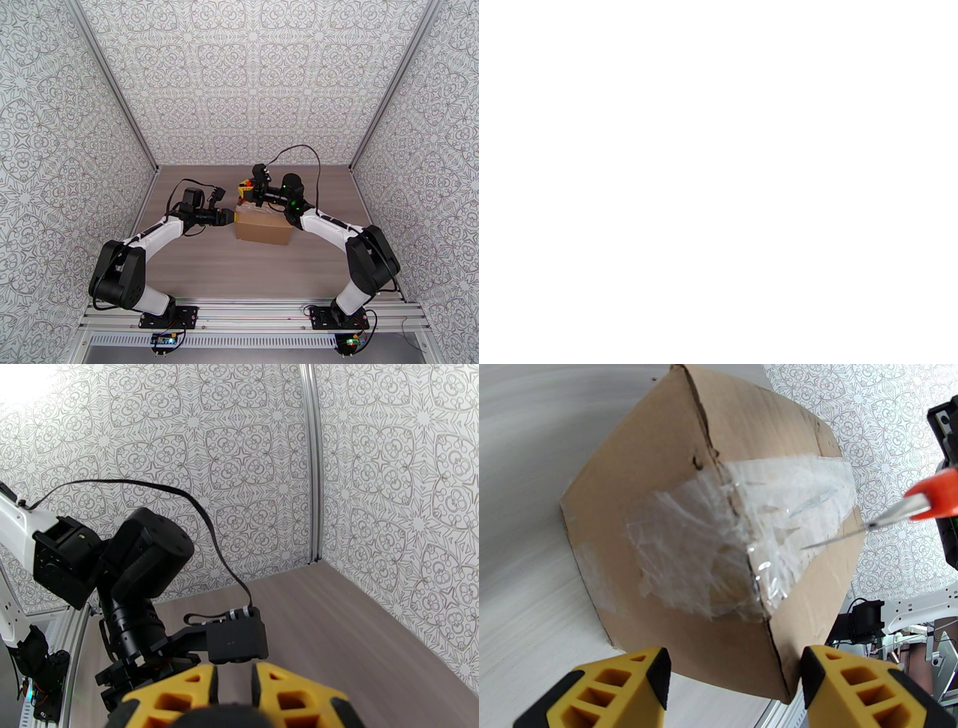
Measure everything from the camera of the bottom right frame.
1. How far is the utility knife at pixel [925, 500] from where the fingertips are (centimeters)?
The gap from the gripper tips to the utility knife at pixel [925, 500] is around 9 centimeters.
2. For a straight-on approach to the tape at pixel [766, 538], what lateral and vertical repositioning does the gripper need first (centimeters)?
The planar move that aligns the end effector with the tape at pixel [766, 538] is 1 centimeter right and 4 centimeters up.
3. How far ahead of the fingertips is the tape at pixel [766, 538], measured along the gripper's pointing direction (centimeters)?
Looking down the gripper's axis, the fingertips are behind the tape at pixel [766, 538] by 2 centimeters.
